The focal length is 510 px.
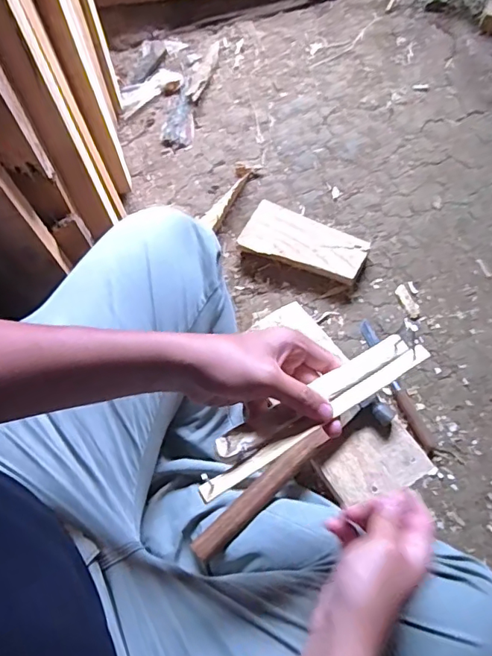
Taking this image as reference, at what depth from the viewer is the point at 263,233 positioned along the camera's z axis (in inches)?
32.23

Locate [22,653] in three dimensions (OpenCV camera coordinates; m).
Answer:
(-0.113, 0.165, 0.253)

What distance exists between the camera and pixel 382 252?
0.848 metres

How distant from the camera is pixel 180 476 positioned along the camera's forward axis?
617 mm

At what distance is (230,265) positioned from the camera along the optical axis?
0.849m

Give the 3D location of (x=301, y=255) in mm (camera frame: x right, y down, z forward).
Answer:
(88, -114, 802)

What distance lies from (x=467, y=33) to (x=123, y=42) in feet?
2.251

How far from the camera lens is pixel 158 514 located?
1.961 ft

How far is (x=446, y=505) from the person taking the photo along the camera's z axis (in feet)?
2.299

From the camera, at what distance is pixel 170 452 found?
0.623 metres

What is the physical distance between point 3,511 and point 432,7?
1.168 metres

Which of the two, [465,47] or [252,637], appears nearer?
[252,637]

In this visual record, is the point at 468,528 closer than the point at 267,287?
Yes

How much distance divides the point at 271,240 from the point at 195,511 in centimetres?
43.1

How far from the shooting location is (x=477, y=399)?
758 millimetres

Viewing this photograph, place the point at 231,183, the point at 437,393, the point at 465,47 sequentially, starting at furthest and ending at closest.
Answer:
the point at 465,47 > the point at 231,183 > the point at 437,393

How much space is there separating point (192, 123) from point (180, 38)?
210mm

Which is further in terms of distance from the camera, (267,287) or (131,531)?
(267,287)

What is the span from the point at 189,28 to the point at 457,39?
0.534m

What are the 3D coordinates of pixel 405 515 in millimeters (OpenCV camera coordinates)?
(128, 152, 406)

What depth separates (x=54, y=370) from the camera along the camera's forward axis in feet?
1.232

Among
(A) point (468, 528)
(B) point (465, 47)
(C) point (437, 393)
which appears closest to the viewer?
(A) point (468, 528)

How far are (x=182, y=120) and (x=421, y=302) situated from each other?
21.55 inches
